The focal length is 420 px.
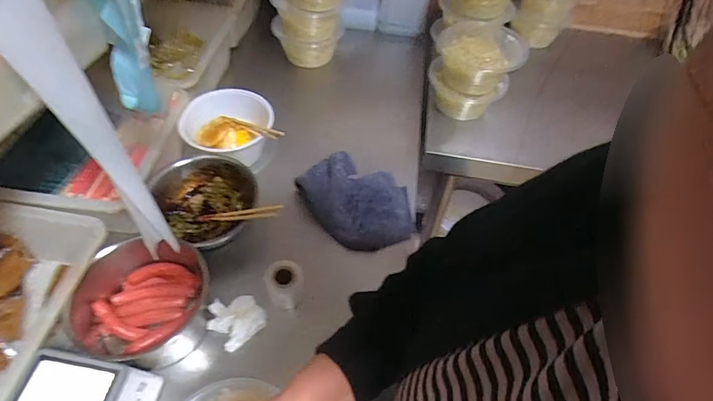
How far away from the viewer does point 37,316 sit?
614mm

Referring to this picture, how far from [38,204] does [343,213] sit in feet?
1.491

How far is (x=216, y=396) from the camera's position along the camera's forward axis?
0.493 metres

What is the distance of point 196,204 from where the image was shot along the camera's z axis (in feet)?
2.397

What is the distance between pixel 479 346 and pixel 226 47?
3.180ft

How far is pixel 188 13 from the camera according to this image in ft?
3.140

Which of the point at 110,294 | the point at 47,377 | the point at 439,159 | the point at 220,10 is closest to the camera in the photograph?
the point at 47,377

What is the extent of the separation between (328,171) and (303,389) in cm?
44.3

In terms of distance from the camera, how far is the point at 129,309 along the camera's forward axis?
60.7 cm

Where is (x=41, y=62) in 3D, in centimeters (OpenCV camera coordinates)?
(-29.0, -12.7, 38.4)

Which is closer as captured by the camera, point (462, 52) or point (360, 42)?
point (462, 52)

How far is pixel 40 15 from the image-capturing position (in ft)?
1.224

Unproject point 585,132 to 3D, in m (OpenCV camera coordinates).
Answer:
(0.709, -0.211, 1.294)

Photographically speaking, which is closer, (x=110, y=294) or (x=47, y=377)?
(x=47, y=377)

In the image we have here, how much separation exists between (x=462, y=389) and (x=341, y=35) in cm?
90.9

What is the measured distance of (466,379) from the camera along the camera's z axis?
280 mm

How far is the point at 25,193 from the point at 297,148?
651 millimetres

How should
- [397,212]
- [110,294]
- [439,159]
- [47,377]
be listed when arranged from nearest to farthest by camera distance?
1. [47,377]
2. [110,294]
3. [397,212]
4. [439,159]

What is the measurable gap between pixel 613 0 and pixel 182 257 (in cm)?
123.3

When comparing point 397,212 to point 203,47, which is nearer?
point 397,212

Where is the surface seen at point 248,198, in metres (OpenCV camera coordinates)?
(-0.197, -0.004, 0.757)

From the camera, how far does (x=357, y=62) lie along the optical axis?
1.104 metres

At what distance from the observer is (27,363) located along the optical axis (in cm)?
46.9
